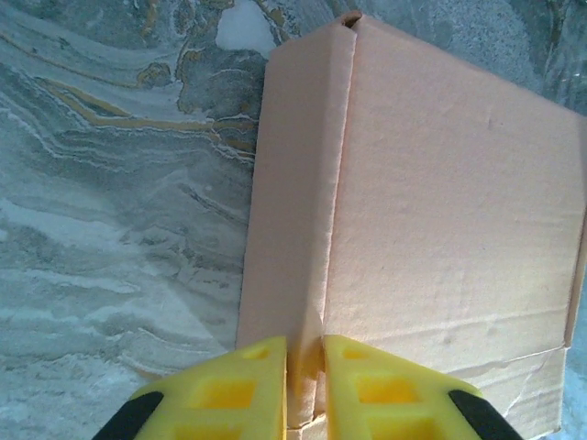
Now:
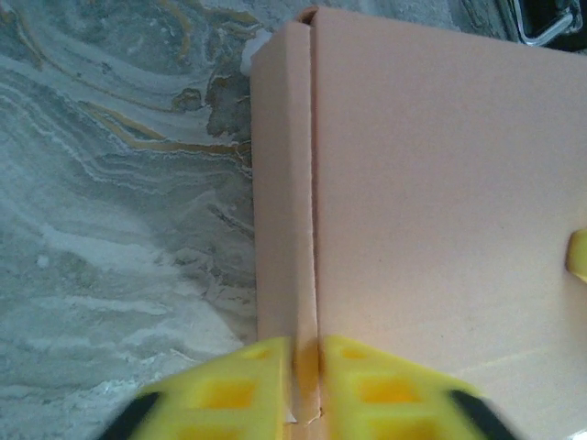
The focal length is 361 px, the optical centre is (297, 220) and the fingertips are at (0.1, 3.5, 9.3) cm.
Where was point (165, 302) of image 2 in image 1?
[132, 281]
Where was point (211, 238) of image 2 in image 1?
[183, 219]
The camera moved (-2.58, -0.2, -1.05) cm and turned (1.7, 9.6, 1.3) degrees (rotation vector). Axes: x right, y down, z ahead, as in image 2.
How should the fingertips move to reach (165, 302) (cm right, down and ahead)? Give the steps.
Match in image 1: (132, 281)
Lens distortion: small
Corrected for the turn = (132, 281) rotated by (-1.7, -9.6, -1.3) degrees = (52, 304)
Shift in x = 52 − 165 = -113 px
Pixels from centre = 52 − 297 = -245 px
Depth = (focal length × move right − pixels from centre × move ahead) / shift = (361 × (-2.58) − (-245) × (-1.05)) / (-113) = (-931.38 − 257.25) / (-113) = -1188.63 / (-113) = 10.5 cm
Right of the camera = (x − centre x) × depth / focal length = (165 − 297) × 10.5 / 361 = -3.8 cm
Down from the camera = (y − centre y) × depth / focal length = (302 − 220) × 10.5 / 361 = 2.4 cm
From the fingertips = (right, down, depth) − fingertips = (-3.8, 2.4, 10.5) − (0.1, 3.5, 9.3) = (-3.9, -1.1, 1.2) cm
Between the fingers? no
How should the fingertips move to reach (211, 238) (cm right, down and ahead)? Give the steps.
Match in image 1: (183, 219)
Lens distortion: small
Corrected for the turn = (183, 219) rotated by (-1.7, -9.6, -1.3) degrees = (112, 234)
Shift in x = 112 − 211 = -99 px
Pixels from centre = 112 − 297 = -185 px
Depth = (focal length × move right − pixels from centre × move ahead) / shift = (361 × (-2.58) − (-185) × (-1.05)) / (-99) = (-931.38 − 194.25) / (-99) = -1125.63 / (-99) = 11.4 cm
Right of the camera = (x − centre x) × depth / focal length = (211 − 297) × 11.4 / 361 = -2.7 cm
Down from the camera = (y − centre y) × depth / focal length = (238 − 220) × 11.4 / 361 = 0.6 cm
From the fingertips = (right, down, depth) − fingertips = (-2.7, 0.6, 11.4) − (0.1, 3.5, 9.3) = (-2.8, -2.9, 2.1) cm
Between the fingers? no
